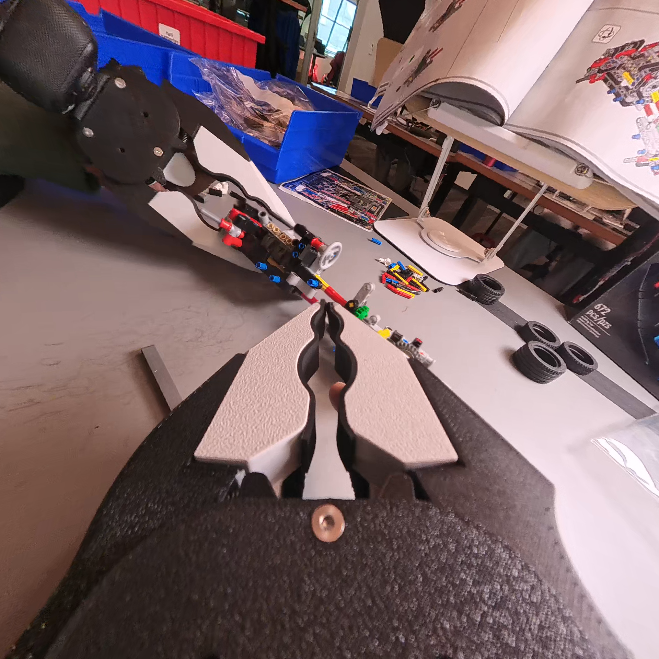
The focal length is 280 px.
Input: How far off is the point at column 264, row 25 from whoever took this picture?
a: 146.1 inches
b: 215.1 inches
c: 99.2 inches
Output: c
Input: How far off is the point at column 520, row 22 from whoever took this picture?
a: 5.3 inches
b: 10.8 inches
Output: b
Input: How far off is the point at column 518, row 49 from whoever took this picture?
a: 11.0 inches
b: 7.3 inches
c: 4.8 inches
d: 16.6 inches
Output: a
